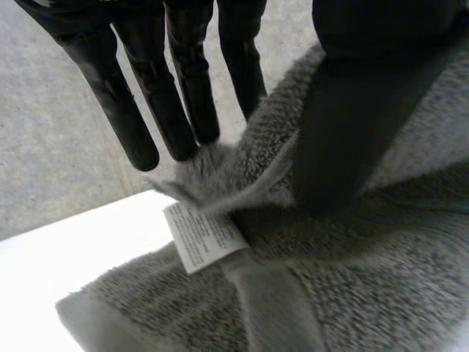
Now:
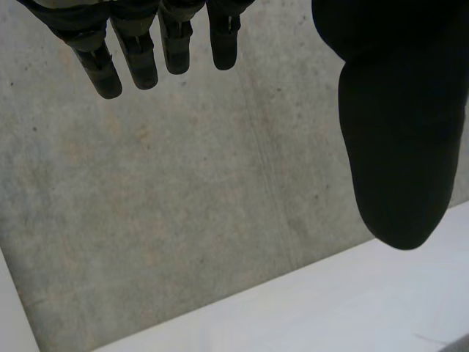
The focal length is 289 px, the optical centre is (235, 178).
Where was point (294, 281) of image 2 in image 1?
[121, 205]
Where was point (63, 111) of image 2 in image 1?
out of view
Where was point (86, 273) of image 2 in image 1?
out of view
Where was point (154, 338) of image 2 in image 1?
out of view
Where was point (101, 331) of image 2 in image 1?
out of view
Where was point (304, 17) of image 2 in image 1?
out of view
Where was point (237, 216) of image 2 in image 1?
[42, 124]
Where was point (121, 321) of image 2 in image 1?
out of view
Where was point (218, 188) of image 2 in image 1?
[6, 82]
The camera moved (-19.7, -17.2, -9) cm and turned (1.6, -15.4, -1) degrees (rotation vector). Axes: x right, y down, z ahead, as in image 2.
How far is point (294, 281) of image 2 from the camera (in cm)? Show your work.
In image 1: (121, 205)
Lens distortion: small
Without the rotation = (121, 205) rotated by (-1.6, 15.4, 1) degrees = (203, 210)
Shift in x = 203 - 294 = -91 px
Pixels from centre = 203 - 235 = -32 px
Depth = (focal length * move right - pixels from centre * move ahead) / shift = (289 * (-19.7) - (-32) * (-9)) / (-91) = (-5693.3 - 288) / (-91) = -5981.3 / (-91) = 65.7 cm
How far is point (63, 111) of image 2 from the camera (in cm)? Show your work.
In image 1: out of view, so can't triangulate
Depth: about 57.3 cm
